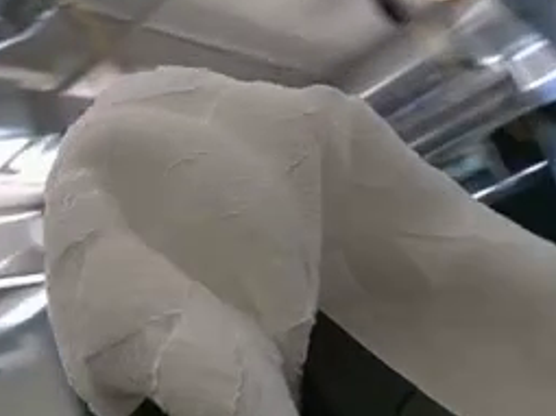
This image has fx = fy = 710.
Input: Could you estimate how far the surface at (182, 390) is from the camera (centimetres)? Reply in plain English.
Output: In this image, the depth of the surface at (182, 390) is roughly 7.0 cm.
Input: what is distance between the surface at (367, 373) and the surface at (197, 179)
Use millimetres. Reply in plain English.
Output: The vector from the surface at (367, 373) to the surface at (197, 179) has a length of 34 mm.
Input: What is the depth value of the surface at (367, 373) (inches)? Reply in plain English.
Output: Looking through the camera, the surface at (367, 373) is about 3.1 in away.
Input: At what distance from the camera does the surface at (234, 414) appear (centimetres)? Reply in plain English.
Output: The surface at (234, 414) has a depth from the camera of 6.7 cm.
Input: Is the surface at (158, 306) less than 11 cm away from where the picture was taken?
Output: Yep
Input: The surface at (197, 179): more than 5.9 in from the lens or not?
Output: Nope
